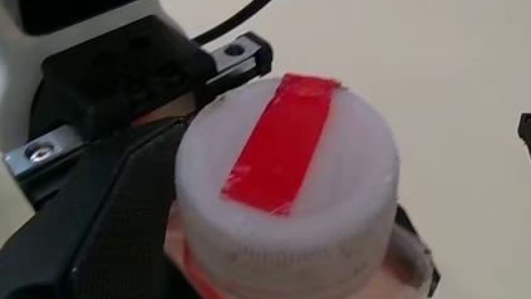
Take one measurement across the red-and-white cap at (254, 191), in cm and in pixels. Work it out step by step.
Real span ≈ 3.9 cm
Edge pixels: (177, 184), (395, 204)
Span in the image = √((395 − 177)² + (204 − 184)²) = 219 px
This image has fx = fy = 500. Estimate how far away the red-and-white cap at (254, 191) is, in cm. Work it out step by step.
Depth = focal length × real span / span in the image = 500 × 3.9 / 219 = 8.9 cm
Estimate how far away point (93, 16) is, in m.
0.125
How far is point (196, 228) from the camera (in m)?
0.085
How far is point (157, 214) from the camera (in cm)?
8.2
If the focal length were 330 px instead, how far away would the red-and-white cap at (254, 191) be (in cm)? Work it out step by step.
Depth = focal length × real span / span in the image = 330 × 3.9 / 219 = 5.9 cm
